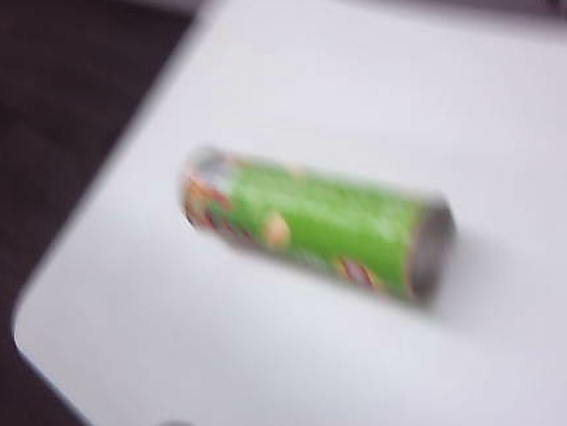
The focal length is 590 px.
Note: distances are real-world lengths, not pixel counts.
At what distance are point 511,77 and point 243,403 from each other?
0.964 feet

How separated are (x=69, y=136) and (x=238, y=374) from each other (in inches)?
58.88

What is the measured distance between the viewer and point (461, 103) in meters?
0.425

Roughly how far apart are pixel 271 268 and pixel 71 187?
134.3 centimetres

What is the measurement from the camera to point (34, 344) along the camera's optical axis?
54.4 centimetres

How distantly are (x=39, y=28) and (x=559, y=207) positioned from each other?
209.5 centimetres

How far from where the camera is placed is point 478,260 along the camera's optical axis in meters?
0.372

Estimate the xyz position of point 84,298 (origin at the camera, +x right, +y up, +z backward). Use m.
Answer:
(-0.177, -0.076, -0.535)

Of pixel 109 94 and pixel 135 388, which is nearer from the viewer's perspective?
pixel 135 388

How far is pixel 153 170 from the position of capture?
0.561 metres

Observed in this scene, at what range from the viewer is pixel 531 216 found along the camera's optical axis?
367 millimetres

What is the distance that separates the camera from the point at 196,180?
1.474 feet

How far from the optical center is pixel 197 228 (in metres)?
0.501

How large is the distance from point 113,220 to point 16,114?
5.184 feet

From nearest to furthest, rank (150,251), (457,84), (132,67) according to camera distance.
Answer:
(457,84) < (150,251) < (132,67)

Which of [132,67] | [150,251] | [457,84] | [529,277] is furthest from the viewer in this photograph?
[132,67]

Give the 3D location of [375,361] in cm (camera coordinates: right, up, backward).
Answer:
(5.9, -9.5, -37.8)

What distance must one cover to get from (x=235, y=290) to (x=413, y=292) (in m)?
0.156

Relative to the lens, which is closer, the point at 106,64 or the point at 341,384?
the point at 341,384

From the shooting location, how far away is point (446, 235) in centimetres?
36.8

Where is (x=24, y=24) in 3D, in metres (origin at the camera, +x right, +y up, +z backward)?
(-0.918, 0.669, -2.157)

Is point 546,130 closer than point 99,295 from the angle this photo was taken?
Yes

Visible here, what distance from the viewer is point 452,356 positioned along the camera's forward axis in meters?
0.356
